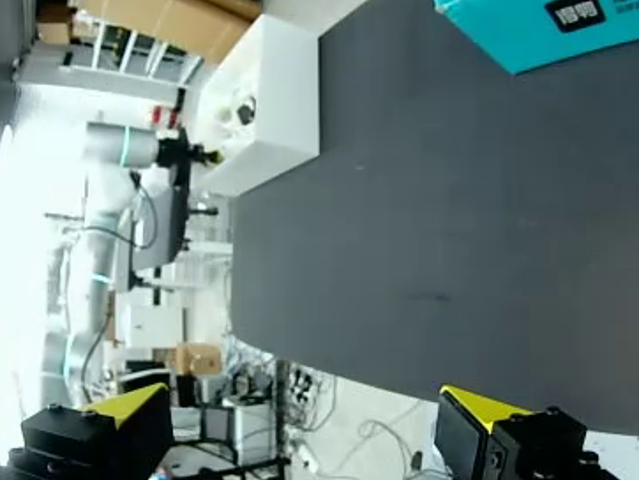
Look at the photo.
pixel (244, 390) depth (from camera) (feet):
7
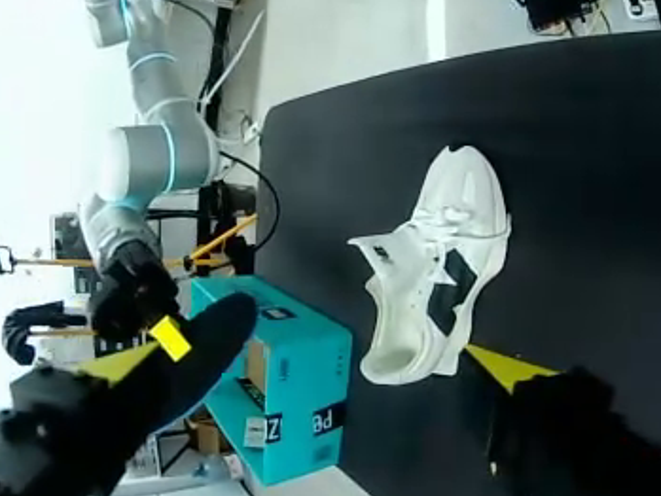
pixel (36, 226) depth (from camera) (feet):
8
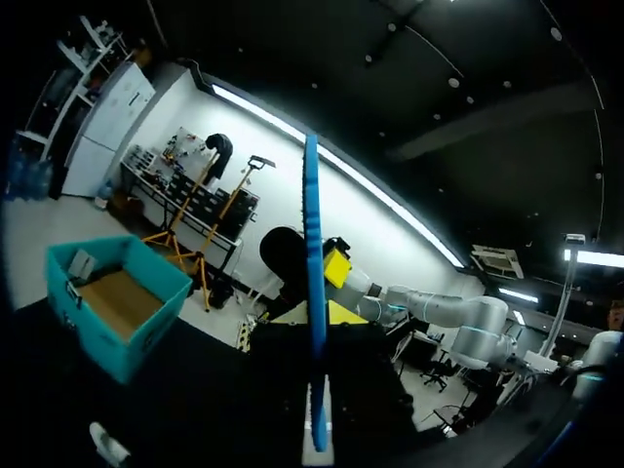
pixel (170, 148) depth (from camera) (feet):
8
